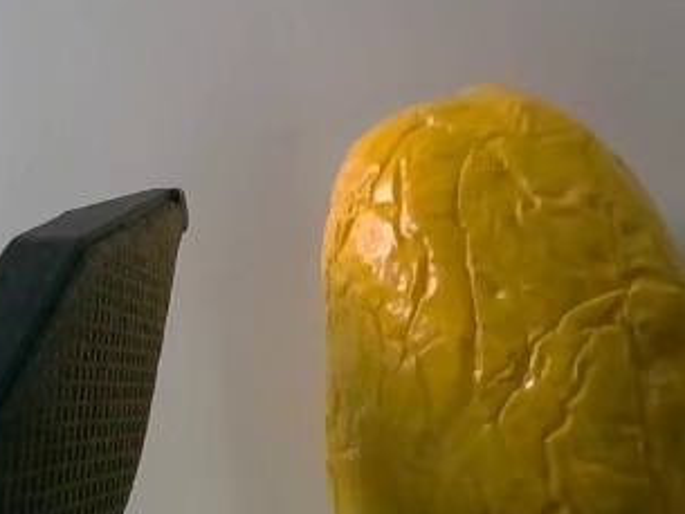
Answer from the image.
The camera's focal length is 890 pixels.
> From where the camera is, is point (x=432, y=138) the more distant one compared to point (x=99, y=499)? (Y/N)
Y.
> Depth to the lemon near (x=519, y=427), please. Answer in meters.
Approximately 0.088 m.
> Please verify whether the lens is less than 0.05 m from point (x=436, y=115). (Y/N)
N.
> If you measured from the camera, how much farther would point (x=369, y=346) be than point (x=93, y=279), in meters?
My estimate is 0.022 m.
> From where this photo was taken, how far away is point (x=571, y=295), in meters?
About 0.093 m.
